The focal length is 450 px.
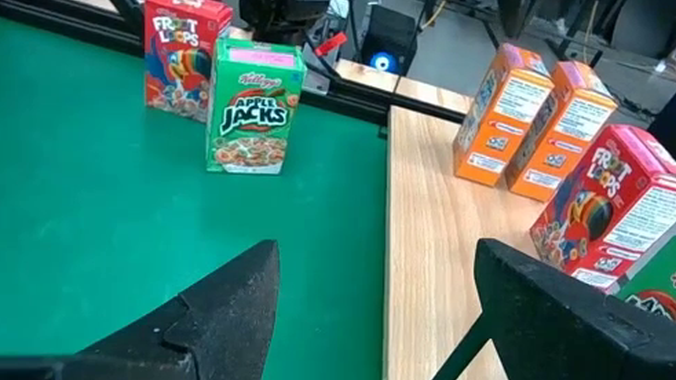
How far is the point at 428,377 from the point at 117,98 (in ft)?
1.402

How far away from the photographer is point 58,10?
59.2cm

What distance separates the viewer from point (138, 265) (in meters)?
0.336

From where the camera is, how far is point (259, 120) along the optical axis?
409 mm

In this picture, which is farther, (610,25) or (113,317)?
(610,25)

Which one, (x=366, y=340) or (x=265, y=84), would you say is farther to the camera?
(x=265, y=84)

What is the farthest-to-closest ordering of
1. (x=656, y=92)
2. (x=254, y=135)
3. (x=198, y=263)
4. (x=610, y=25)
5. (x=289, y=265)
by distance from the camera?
(x=610, y=25) → (x=656, y=92) → (x=254, y=135) → (x=289, y=265) → (x=198, y=263)

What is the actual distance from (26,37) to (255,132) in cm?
34.9

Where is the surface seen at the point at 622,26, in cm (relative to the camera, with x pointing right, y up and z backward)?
(266.9, 152.8, -413.4)

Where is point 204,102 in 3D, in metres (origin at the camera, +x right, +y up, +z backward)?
(-0.143, 0.093, -0.482)

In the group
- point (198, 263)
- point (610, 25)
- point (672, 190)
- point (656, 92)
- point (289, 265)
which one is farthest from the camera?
point (610, 25)

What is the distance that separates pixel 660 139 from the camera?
293.8 centimetres

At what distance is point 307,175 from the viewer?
47.2 centimetres

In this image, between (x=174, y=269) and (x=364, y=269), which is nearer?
(x=174, y=269)

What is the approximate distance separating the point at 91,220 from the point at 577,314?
370mm

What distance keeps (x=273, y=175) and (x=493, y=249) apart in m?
0.374

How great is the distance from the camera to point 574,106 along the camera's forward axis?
396 mm

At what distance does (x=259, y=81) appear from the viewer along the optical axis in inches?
15.06

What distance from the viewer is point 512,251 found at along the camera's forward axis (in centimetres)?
9.7

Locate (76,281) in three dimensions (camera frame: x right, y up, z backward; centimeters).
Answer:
(-18.1, -6.3, -31.3)

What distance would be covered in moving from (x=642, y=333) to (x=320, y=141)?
48.0cm

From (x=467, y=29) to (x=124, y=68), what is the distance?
4.030m

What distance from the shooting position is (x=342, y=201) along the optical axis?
45.4 cm
